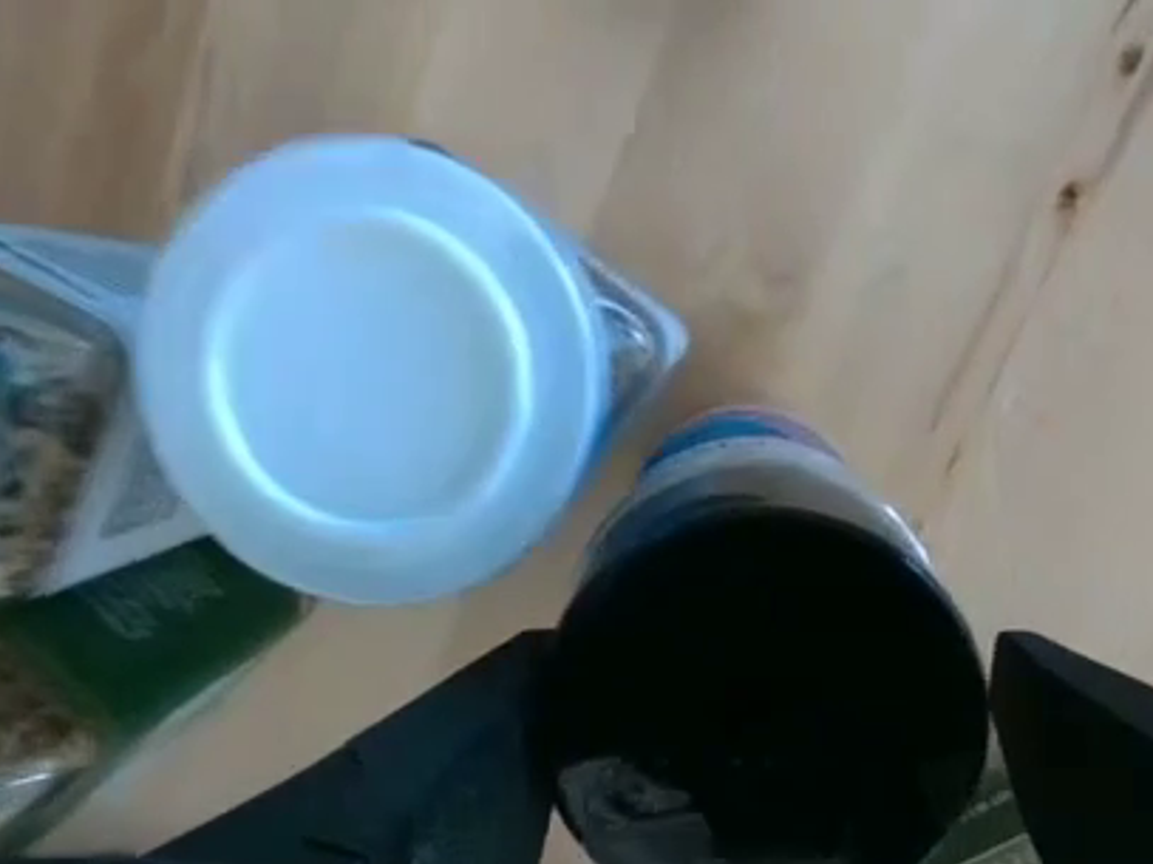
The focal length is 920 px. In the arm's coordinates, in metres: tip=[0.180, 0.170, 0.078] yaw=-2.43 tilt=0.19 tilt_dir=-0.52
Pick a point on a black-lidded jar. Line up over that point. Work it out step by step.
Black-lidded jar: at (763, 703)
Going straight down, the gripper lands at: (787, 666)
Offset right in the image: about -0.003 m
Offset up in the image: about 0.003 m
Image right, in the arm's axes = (cos(yaw), sin(yaw)) = (cos(-2.43), sin(-2.43)) = (-0.757, -0.653)
Image up, in the arm's axes = (-sin(yaw), cos(yaw)) = (0.653, -0.757)
Move = offset right * image right + offset up * image up = -0.003 * (-0.757, -0.653) + 0.003 * (0.653, -0.757) = (0.004, 0.000) m
New position = tip + move = (0.180, 0.170) + (0.004, 0.000) = (0.184, 0.170) m
Length of the move = sqrt(0.004^2 + 0.000^2) = 0.004 m
Already lined up (within 0.02 m)? 0.004 < 0.02, so yes
